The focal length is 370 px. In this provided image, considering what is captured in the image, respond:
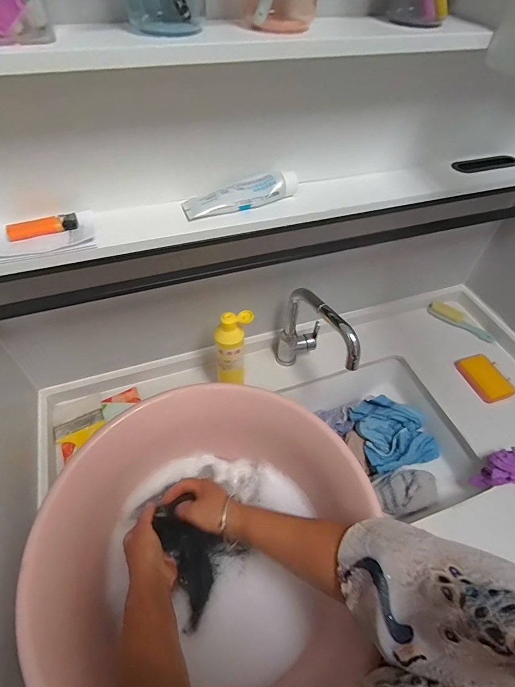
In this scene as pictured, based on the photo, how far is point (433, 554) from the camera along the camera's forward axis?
342 millimetres

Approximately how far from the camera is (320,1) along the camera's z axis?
448mm

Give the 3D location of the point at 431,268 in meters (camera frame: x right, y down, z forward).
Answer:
(0.492, -0.212, 1.045)

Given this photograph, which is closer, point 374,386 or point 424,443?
point 424,443

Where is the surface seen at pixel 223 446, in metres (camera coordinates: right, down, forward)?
(-0.060, 0.181, 0.646)

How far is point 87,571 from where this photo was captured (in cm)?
47.8

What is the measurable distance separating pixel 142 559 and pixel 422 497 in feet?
1.69

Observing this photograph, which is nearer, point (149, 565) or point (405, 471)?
point (149, 565)

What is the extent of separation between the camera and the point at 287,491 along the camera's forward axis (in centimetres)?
61.1

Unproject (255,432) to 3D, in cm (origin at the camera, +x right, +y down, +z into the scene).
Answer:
(-0.3, 15.0, 62.0)

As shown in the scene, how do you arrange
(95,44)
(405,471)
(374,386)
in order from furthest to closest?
(374,386)
(405,471)
(95,44)

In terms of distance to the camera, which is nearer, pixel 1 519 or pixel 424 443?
pixel 1 519

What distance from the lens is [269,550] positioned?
440mm

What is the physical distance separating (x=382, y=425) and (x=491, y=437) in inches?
11.79

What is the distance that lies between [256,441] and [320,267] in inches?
26.74

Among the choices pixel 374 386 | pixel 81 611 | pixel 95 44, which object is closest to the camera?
pixel 95 44

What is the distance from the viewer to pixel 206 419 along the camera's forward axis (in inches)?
24.41

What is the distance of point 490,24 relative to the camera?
0.43m

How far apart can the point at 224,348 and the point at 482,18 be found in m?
0.55

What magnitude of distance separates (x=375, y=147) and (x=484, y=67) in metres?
0.19

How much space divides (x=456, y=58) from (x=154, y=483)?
2.407ft

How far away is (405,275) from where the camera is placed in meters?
1.09

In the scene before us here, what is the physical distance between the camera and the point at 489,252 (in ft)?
3.06
